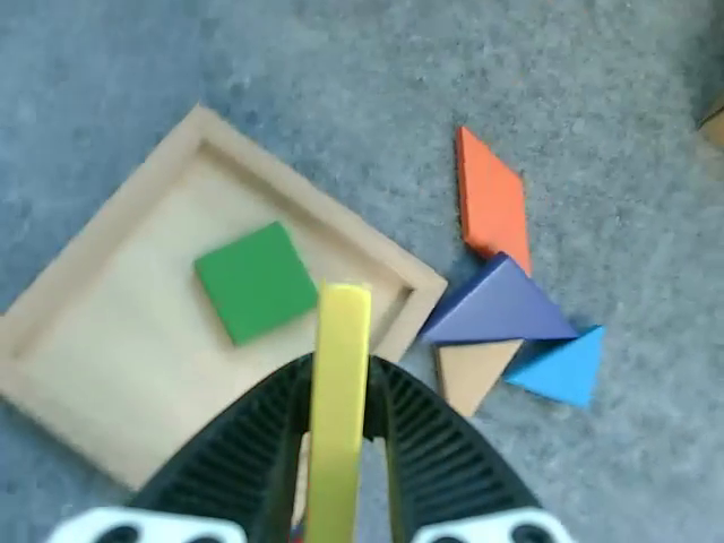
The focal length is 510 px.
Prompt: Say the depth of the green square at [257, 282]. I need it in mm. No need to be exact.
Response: 183 millimeters

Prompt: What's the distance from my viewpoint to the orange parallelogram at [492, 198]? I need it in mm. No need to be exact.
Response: 208 millimeters

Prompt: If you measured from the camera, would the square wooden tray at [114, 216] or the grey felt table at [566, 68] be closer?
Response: the square wooden tray

